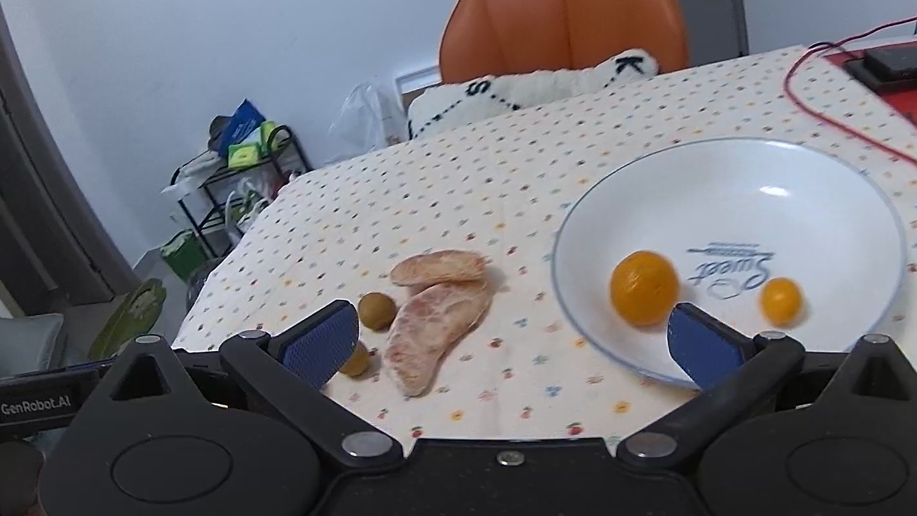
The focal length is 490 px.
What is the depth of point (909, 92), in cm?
36.8
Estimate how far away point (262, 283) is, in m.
0.417
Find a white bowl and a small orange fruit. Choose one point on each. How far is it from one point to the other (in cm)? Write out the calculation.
White bowl: pixel (740, 213), depth ≈ 30.0 cm
Small orange fruit: pixel (643, 286), depth ≈ 24.8 cm
Offset across the image ≈ 9.1 cm
Depth offset = 30.0 - 24.8 = 5.2 cm
Distance = sqrt(offset across the image^2 + depth offset^2) = sqrt(9.1^2 + 5.2^2) = 10.5 cm
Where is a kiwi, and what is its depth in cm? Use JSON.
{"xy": [375, 309], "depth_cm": 31.6}
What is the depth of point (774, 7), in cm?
137.2
